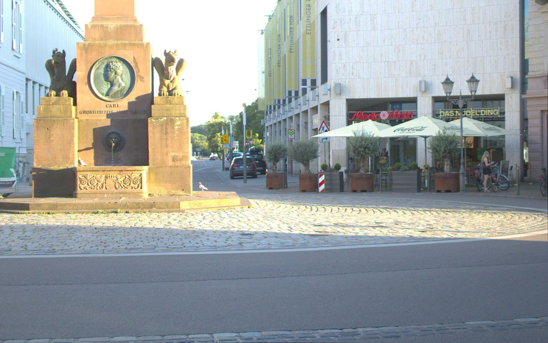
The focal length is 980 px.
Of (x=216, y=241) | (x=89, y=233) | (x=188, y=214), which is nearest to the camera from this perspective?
(x=216, y=241)

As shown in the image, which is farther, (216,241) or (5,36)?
(5,36)

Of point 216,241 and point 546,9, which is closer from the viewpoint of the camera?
point 216,241

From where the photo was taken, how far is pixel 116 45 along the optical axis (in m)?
23.1

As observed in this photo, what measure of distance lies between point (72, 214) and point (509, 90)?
30440 millimetres

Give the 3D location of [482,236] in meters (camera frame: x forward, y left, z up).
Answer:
(16.84, -3.62, -1.17)

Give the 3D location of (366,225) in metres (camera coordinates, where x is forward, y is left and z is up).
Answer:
(18.53, -1.78, -1.08)

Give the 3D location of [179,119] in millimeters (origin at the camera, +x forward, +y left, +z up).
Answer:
(22690, 2153, 1113)

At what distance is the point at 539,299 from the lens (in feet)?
32.9

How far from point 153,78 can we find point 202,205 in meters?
3.67

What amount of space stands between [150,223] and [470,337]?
429 inches

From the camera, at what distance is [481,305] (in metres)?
9.73

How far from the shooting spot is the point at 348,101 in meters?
49.8

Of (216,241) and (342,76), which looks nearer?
(216,241)

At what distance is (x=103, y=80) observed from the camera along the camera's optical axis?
75.7ft

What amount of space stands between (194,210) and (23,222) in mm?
3682

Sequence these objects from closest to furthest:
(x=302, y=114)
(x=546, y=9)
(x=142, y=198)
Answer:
1. (x=142, y=198)
2. (x=546, y=9)
3. (x=302, y=114)

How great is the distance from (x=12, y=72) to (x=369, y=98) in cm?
1936

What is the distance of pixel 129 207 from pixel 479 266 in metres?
9.99

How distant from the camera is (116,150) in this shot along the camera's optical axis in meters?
23.1

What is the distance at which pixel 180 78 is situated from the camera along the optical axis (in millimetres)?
23612

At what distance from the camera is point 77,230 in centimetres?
1702

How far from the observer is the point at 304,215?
68.8ft
